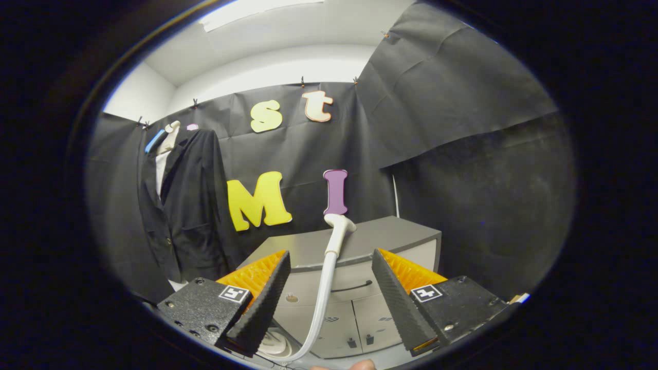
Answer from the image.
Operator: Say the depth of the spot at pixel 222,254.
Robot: Roughly 15.5 in.
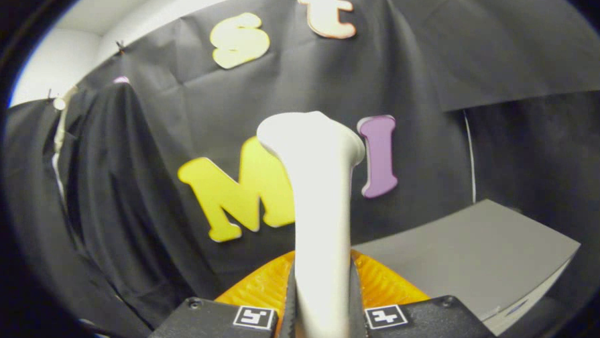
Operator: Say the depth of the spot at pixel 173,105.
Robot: Roughly 23.4 in.
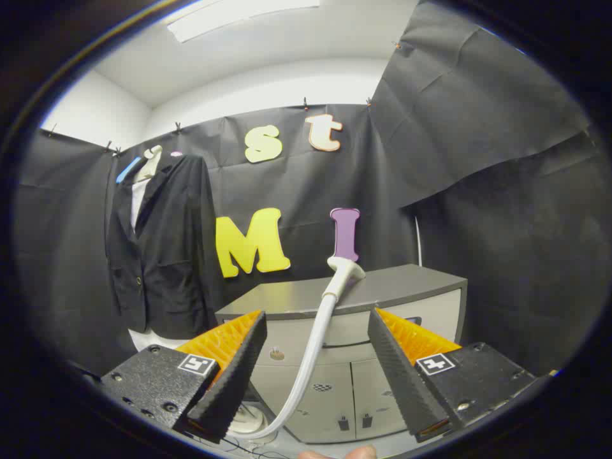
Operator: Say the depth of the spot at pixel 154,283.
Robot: Roughly 16.4 in.
